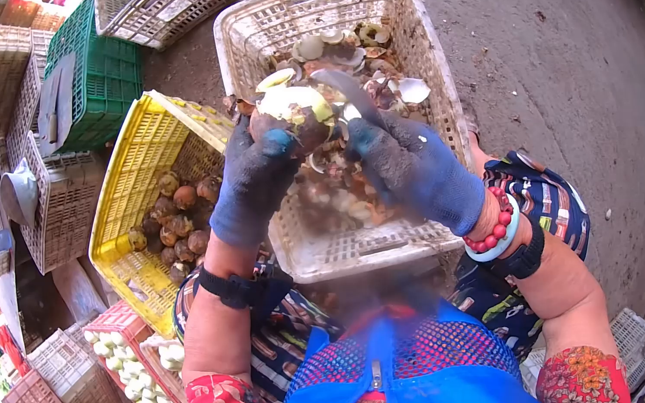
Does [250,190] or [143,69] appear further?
[143,69]

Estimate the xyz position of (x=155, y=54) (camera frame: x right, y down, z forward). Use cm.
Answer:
(-56.9, -51.3, 67.2)

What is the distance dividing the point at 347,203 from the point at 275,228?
191 mm

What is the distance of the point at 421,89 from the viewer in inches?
17.98

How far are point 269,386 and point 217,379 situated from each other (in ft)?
0.394

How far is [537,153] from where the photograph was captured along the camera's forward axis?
626 mm

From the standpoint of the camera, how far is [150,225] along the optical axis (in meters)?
0.703

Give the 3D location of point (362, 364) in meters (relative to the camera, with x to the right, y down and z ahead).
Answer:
(0.039, 0.162, 0.229)

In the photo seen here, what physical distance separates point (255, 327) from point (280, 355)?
0.058 m

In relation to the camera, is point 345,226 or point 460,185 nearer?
point 460,185

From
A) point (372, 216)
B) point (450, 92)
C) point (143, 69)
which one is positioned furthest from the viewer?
point (143, 69)

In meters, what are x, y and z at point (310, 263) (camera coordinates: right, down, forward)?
(-0.023, 0.115, 0.490)

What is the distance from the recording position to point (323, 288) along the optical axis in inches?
30.22

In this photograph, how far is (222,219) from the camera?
0.812ft

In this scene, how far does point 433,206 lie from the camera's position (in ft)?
0.635

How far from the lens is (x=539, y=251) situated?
182 mm

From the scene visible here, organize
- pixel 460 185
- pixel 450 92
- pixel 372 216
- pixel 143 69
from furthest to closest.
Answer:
1. pixel 143 69
2. pixel 372 216
3. pixel 450 92
4. pixel 460 185

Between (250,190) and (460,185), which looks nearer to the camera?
(460,185)

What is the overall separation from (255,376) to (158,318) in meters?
0.428

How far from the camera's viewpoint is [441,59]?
1.142 feet

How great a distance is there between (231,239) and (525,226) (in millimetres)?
278

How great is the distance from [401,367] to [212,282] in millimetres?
210

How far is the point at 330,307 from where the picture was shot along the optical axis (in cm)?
75.6
